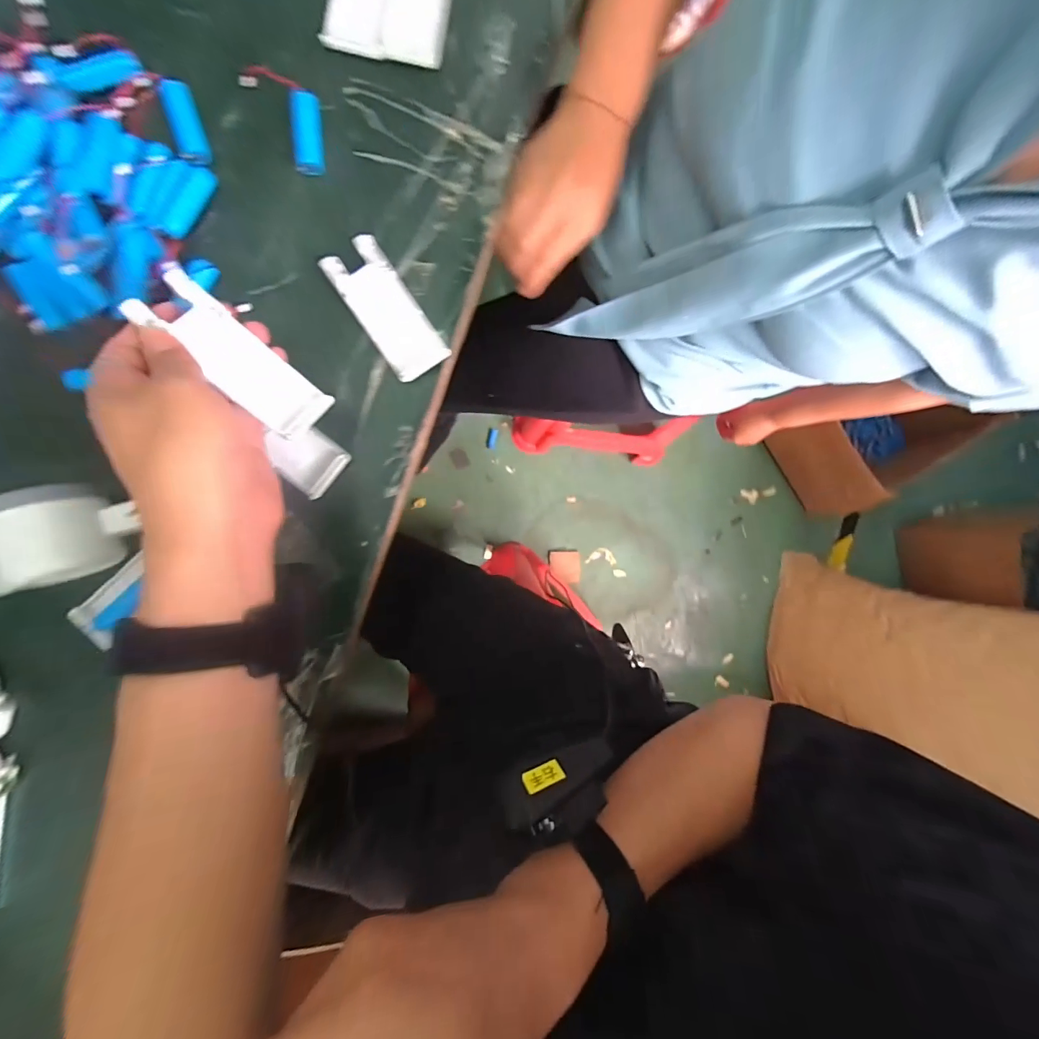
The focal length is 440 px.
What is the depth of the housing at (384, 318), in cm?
32.4
